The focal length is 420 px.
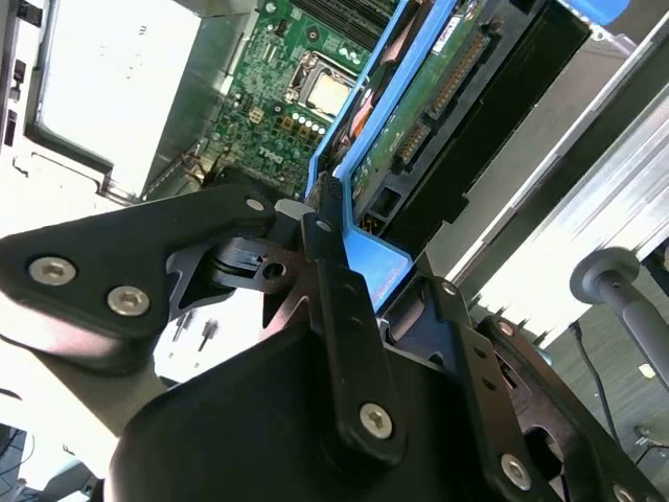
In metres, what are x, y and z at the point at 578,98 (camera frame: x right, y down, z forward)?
(0.169, -0.103, 0.283)

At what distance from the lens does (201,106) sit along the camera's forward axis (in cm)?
35.9

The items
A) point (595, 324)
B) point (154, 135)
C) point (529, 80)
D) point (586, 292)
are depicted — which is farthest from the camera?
point (595, 324)

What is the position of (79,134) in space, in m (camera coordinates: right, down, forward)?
(-0.173, -0.077, 0.280)

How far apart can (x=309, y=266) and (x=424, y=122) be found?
0.06 meters

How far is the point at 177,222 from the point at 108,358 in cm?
3.4

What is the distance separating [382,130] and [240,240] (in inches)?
3.03

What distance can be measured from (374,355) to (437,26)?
11.1 cm

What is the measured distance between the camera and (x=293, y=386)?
7.3cm

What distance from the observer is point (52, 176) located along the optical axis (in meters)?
0.28

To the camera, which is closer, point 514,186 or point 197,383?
point 197,383

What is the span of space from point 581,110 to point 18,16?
34.4 centimetres

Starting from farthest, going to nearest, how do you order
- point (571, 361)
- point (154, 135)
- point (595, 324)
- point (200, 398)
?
point (571, 361) → point (595, 324) → point (154, 135) → point (200, 398)

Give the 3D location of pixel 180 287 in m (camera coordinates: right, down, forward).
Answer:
(-0.035, 0.009, 0.095)

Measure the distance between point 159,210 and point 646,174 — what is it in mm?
528

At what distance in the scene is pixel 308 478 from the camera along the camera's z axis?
60 mm

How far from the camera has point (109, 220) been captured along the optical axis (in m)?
0.08

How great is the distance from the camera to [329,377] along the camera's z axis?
2.79 inches

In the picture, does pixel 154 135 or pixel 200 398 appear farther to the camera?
pixel 154 135

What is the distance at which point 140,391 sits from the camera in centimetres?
6.7

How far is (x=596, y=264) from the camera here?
501 millimetres

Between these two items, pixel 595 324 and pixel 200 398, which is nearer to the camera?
pixel 200 398

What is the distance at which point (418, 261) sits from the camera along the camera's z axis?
0.479ft
